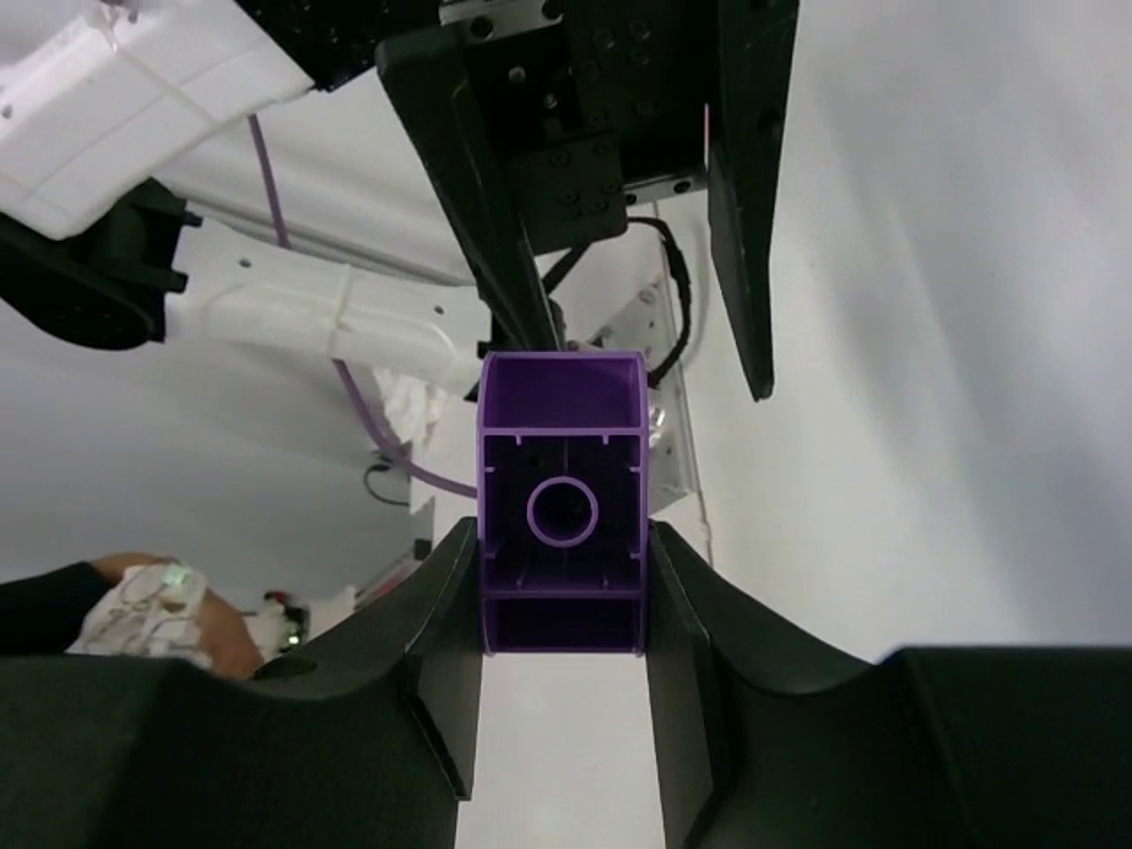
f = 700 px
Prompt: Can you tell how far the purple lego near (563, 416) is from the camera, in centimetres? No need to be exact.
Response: 14 cm.

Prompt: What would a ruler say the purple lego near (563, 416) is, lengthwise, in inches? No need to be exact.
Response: 2 in.

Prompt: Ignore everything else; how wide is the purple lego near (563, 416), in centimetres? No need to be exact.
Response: 3 cm.

